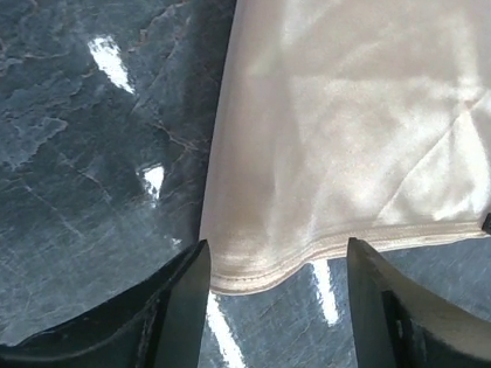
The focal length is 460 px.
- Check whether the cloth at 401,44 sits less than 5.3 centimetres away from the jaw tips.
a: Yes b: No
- b
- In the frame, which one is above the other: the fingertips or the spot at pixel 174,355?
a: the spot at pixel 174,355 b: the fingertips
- b
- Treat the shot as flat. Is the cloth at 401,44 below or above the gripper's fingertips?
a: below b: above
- b
